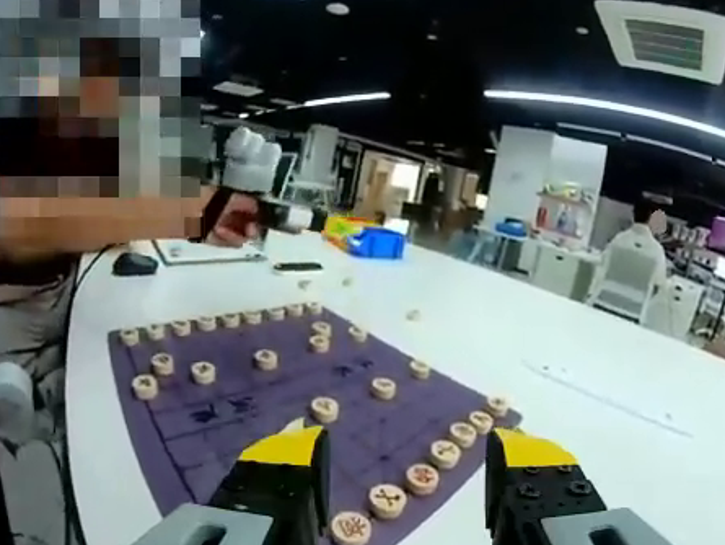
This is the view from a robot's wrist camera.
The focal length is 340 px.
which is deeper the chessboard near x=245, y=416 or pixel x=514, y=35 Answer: pixel x=514, y=35
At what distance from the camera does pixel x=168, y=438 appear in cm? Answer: 24
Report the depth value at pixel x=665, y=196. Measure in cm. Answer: 378
